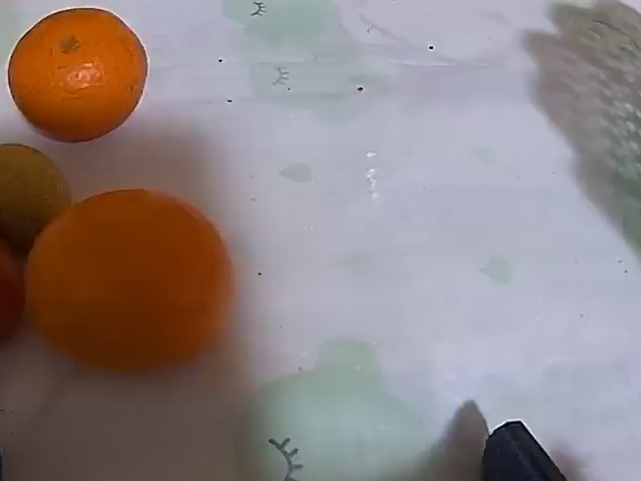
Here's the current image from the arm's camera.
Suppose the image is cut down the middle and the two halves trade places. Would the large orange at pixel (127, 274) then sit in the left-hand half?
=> no
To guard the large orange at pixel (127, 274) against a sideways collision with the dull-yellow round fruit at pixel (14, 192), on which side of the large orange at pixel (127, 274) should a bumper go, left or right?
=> left
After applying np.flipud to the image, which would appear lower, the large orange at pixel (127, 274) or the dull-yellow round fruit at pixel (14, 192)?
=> the dull-yellow round fruit
